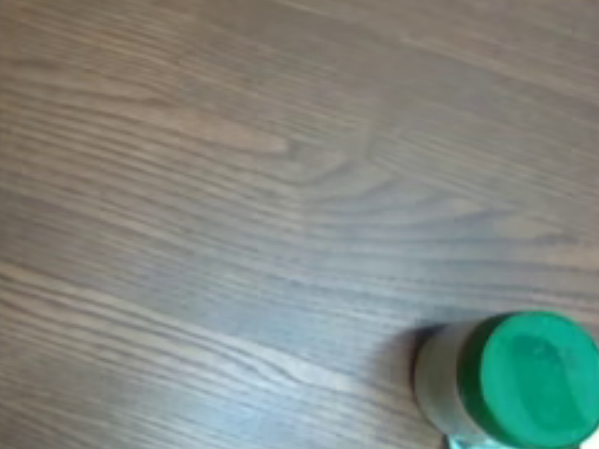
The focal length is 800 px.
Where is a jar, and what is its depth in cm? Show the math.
Position in the image: (509, 369)
Edges: (511, 315), (511, 445)
Span in pixels = 445 - 315 = 130 px
True span ≈ 6.0 cm
Distance = focal length * true span / span in pixels = 800 * 6.0 / 130 = 36.9 cm
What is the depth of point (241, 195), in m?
0.473
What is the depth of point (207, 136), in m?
0.481
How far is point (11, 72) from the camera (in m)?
0.478
